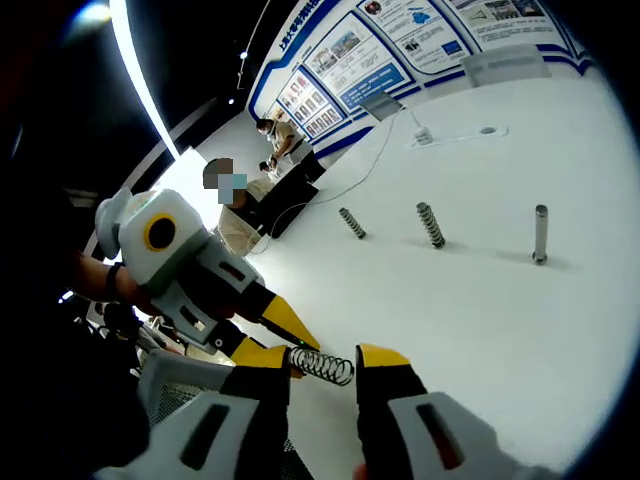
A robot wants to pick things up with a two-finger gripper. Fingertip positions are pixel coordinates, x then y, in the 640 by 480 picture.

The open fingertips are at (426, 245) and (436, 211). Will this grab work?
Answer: Yes

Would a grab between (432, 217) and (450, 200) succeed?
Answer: No

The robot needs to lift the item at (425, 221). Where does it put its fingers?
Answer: [[427, 238], [435, 217]]

